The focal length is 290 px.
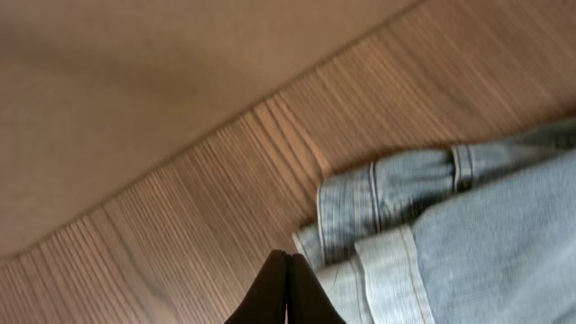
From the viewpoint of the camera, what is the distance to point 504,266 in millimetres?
184

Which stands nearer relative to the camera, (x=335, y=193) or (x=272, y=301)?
(x=272, y=301)

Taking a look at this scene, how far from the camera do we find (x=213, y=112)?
245 millimetres

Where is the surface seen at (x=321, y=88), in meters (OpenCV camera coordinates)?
(0.027, -0.063, 0.247)

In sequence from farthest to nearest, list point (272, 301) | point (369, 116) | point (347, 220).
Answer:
point (369, 116) > point (347, 220) > point (272, 301)

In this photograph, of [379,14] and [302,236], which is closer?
[302,236]

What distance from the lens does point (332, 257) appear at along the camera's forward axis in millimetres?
214

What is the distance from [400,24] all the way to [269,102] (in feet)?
0.434

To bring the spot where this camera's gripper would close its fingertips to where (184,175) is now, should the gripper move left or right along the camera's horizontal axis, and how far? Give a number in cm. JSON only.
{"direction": "left", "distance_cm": 8.5}

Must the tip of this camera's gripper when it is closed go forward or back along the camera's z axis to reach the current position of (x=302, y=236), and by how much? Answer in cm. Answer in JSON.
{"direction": "forward", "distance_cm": 12.8}

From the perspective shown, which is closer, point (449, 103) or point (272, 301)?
point (272, 301)

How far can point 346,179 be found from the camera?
8.97 inches

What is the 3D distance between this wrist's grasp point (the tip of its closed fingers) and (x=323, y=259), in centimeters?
12.9

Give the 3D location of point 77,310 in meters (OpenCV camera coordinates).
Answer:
(-0.167, 0.116, 0.228)

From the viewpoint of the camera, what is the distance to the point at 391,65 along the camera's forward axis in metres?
0.246

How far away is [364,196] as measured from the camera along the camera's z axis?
223 mm

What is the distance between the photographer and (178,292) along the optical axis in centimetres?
22.6

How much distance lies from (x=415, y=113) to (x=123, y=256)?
262mm

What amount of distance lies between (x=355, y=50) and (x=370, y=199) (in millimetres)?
127

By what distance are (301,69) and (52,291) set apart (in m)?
0.271

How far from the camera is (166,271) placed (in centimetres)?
22.9

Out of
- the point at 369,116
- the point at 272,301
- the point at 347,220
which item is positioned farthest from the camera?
the point at 369,116

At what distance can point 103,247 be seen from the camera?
23.5cm

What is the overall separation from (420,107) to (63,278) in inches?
12.63

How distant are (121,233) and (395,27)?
0.947ft

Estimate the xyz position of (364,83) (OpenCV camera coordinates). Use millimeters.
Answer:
(64, -67, 245)

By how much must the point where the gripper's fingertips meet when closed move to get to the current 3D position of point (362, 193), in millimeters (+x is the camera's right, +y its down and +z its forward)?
(57, -10, 128)
